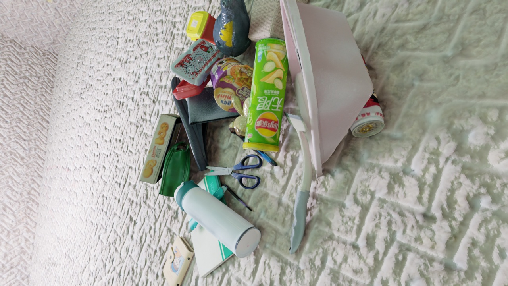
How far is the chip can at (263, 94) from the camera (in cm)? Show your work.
Edges: (273, 38), (260, 150)
Actual size parallel to the image plane ≈ 22.1 cm
Size in the image = √((273 - 260)² + (150 - 38)²) = 113 px
Focal length ≈ 360 px
Distance = focal length · actual size / size in the image = 360 · 22.1 / 113 = 70.4 cm
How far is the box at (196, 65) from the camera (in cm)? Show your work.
Edges: (218, 49), (173, 94)
Actual size parallel to the image plane ≈ 15.7 cm
Size in the image = √((218 - 173)² + (94 - 49)²) = 64 px
Distance = focal length · actual size / size in the image = 360 · 15.7 / 64 = 88.3 cm
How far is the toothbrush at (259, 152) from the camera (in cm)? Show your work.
Edges: (234, 131), (276, 166)
Actual size parallel to the image plane ≈ 11.9 cm
Size in the image = √((276 - 234)² + (166 - 131)²) = 55 px
Distance = focal length · actual size / size in the image = 360 · 11.9 / 55 = 77.9 cm
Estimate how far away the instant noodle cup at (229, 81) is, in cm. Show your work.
Edges: (231, 57), (231, 112)
Actual size parallel to the image plane ≈ 12.5 cm
Size in the image = 112 - 57 = 55 px
Distance = focal length · actual size / size in the image = 360 · 12.5 / 55 = 81.8 cm
